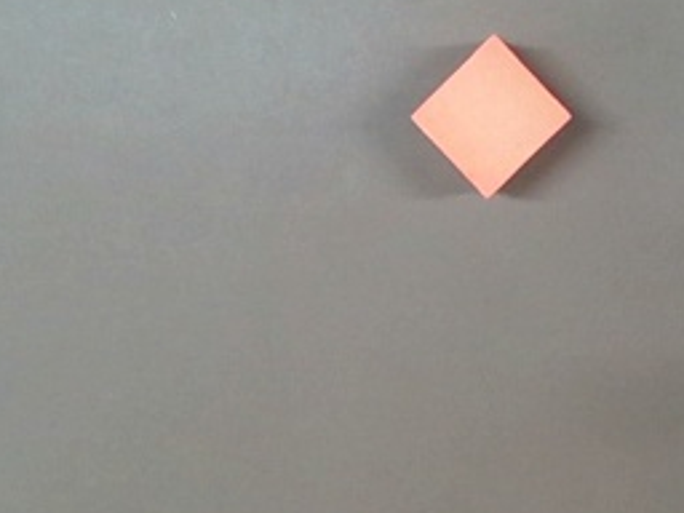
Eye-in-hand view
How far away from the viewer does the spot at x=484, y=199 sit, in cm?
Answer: Its depth is about 60.3 cm.
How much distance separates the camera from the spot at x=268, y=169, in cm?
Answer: About 62.3 cm.
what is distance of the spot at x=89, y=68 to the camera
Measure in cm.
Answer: Looks like 63.2 cm.
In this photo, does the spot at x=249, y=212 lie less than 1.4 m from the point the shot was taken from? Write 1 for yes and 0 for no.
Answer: 1
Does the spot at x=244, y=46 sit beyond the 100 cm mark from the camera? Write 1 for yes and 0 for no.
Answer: 0
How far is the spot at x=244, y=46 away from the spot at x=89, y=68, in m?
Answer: Best guess: 0.094 m.
